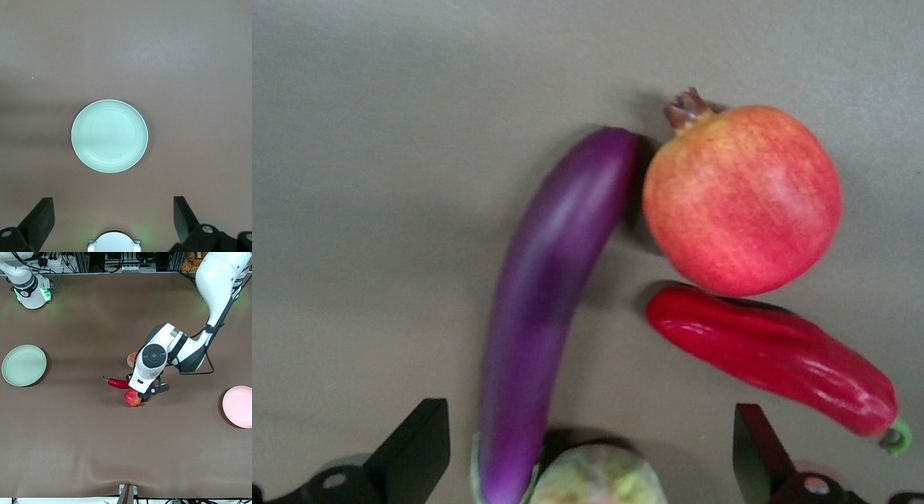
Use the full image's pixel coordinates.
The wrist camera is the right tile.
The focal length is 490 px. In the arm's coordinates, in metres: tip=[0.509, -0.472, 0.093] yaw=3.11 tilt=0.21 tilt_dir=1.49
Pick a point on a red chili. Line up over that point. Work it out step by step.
Red chili: at (775, 358)
Spot straight below the gripper: (605, 308)
Gap right in the picture ≈ 0.082 m
Gap up in the picture ≈ -0.012 m
Picture right, in the arm's axes = (cos(yaw), sin(yaw)) = (cos(3.11), sin(3.11)) = (-1.000, 0.032)
Picture up, in the arm's axes = (-sin(yaw), cos(yaw)) = (-0.032, -1.000)
Move = gap right × picture right + gap up × picture up = 0.082 × (-1.000, 0.032) + (-0.012) × (-0.032, -1.000) = (-0.082, 0.015) m
Goal = tip + move = (0.509, -0.472) + (-0.082, 0.015) = (0.427, -0.457) m
Length of the move = √((-0.082)² + 0.015²) = 0.083 m
Lined up before the move (within 0.02 m)? 0.083 ≥ 0.02, so no
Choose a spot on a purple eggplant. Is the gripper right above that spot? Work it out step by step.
Purple eggplant: at (546, 317)
Spot straight below the gripper: (605, 308)
Gap right in the picture ≈ -0.025 m
Gap up in the picture ≈ 0.012 m
Picture right, in the arm's axes = (cos(yaw), sin(yaw)) = (cos(3.11), sin(3.11)) = (-1.000, 0.032)
Picture up, in the arm's axes = (-sin(yaw), cos(yaw)) = (-0.032, -1.000)
Move = gap right × picture right + gap up × picture up = -0.025 × (-1.000, 0.032) + 0.012 × (-0.032, -1.000) = (0.025, -0.013) m
Goal = tip + move = (0.509, -0.472) + (0.025, -0.013) = (0.534, -0.485) m
Length of the move = √(0.025² + (-0.013)²) = 0.028 m
Lined up (within 0.02 m)? 0.028 ≥ 0.02, so no
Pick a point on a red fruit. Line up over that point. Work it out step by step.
Red fruit: at (740, 197)
Spot straight below the gripper: (605, 308)
Gap right in the picture ≈ 0.053 m
Gap up in the picture ≈ 0.073 m
Picture right, in the arm's axes = (cos(yaw), sin(yaw)) = (cos(3.11), sin(3.11)) = (-1.000, 0.032)
Picture up, in the arm's axes = (-sin(yaw), cos(yaw)) = (-0.032, -1.000)
Move = gap right × picture right + gap up × picture up = 0.053 × (-1.000, 0.032) + 0.073 × (-0.032, -1.000) = (-0.055, -0.071) m
Goal = tip + move = (0.509, -0.472) + (-0.055, -0.071) = (0.454, -0.543) m
Length of the move = √((-0.055)² + (-0.071)²) = 0.090 m
Lined up before the move (within 0.02 m)? 0.090 ≥ 0.02, so no
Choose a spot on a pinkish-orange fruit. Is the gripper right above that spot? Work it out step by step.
Pinkish-orange fruit: at (596, 498)
Spot straight below the gripper: (605, 308)
Gap right in the picture ≈ -0.005 m
Gap up in the picture ≈ -0.079 m
Picture right, in the arm's axes = (cos(yaw), sin(yaw)) = (cos(3.11), sin(3.11)) = (-1.000, 0.032)
Picture up, in the arm's axes = (-sin(yaw), cos(yaw)) = (-0.032, -1.000)
Move = gap right × picture right + gap up × picture up = -0.005 × (-1.000, 0.032) + (-0.079) × (-0.032, -1.000) = (0.008, 0.079) m
Goal = tip + move = (0.509, -0.472) + (0.008, 0.079) = (0.517, -0.393) m
Length of the move = √(0.008² + 0.079²) = 0.079 m
Lined up (within 0.02 m)? 0.079 ≥ 0.02, so no
